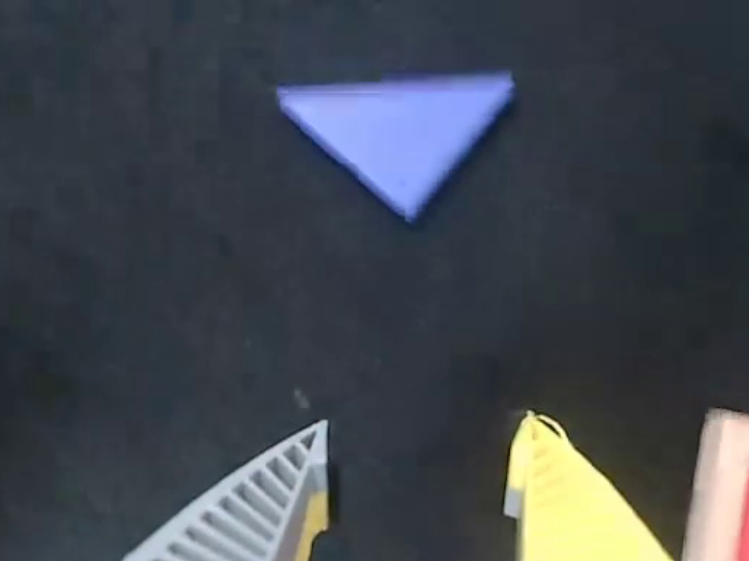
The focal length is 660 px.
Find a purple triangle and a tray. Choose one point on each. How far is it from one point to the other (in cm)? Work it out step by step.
Purple triangle: pixel (400, 128), depth ≈ 19.0 cm
Tray: pixel (710, 467), depth ≈ 18.5 cm
Difference across the image ≈ 12.8 cm
Depth difference = 19.0 − 18.5 = 0.5 cm
Straight-line distance = √(difference across the image² + depth difference²) = √(12.8² + 0.5²) = 12.8 cm
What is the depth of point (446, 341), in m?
0.19
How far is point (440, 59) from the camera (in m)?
0.19
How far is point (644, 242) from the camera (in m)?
0.19
